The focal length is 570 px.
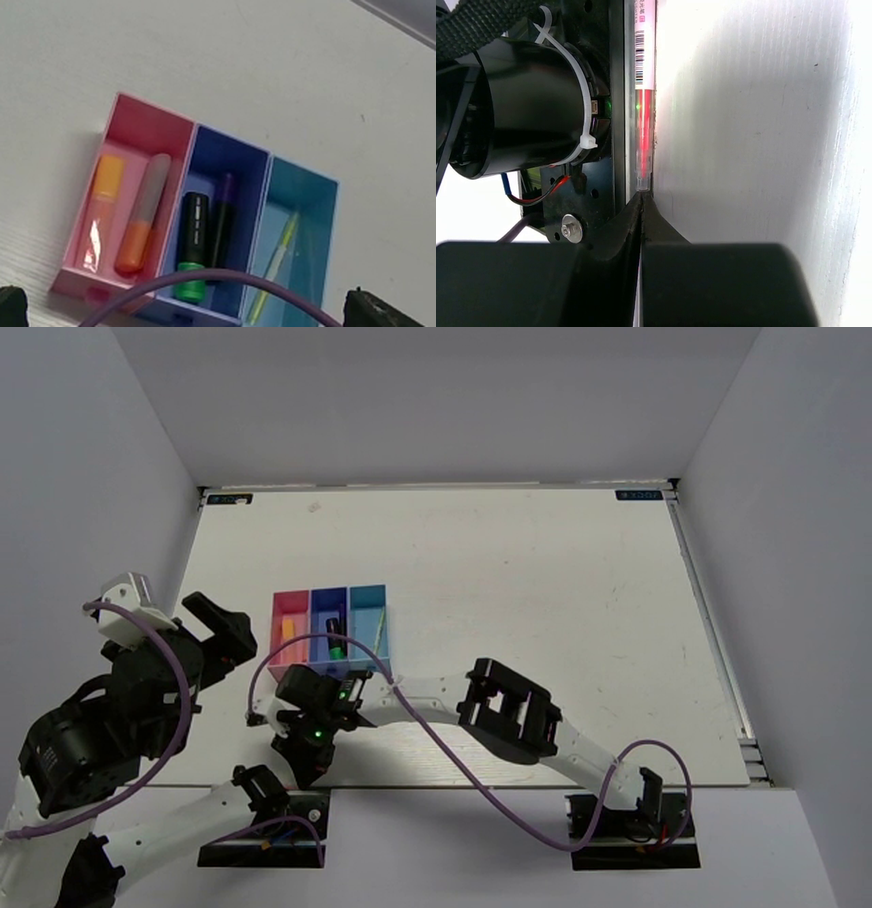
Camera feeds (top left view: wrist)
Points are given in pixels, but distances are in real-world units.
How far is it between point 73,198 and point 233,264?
15.7cm

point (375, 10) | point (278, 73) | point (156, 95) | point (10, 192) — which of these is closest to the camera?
point (10, 192)

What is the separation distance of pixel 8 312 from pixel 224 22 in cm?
58.2

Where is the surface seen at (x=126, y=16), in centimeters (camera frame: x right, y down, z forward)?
(-9.7, -15.4, 62.8)

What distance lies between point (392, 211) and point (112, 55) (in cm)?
35.5

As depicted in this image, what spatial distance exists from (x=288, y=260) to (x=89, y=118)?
240 millimetres

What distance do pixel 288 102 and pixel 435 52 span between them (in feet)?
0.890

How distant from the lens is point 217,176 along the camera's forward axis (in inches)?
22.43

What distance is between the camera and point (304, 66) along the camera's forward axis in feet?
2.295

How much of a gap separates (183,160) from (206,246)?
87mm

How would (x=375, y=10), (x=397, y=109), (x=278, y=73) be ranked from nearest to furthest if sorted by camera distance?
(x=278, y=73), (x=397, y=109), (x=375, y=10)

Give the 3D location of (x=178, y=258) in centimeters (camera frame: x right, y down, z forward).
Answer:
(-3.7, 8.8, 52.4)

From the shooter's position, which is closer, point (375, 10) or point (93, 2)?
point (93, 2)

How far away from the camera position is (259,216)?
19.64 inches

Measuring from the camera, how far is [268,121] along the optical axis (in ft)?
2.103

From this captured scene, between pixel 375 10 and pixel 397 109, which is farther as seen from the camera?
pixel 375 10

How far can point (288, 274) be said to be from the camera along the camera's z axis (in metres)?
0.559

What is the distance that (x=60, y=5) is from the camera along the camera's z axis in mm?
601

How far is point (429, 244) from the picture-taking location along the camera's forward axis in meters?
0.659

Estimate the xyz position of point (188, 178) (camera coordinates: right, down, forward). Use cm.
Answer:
(-2.9, 1.5, 56.4)

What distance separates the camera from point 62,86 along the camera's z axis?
0.561m

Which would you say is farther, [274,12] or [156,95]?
[274,12]

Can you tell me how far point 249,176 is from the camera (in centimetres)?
54.7
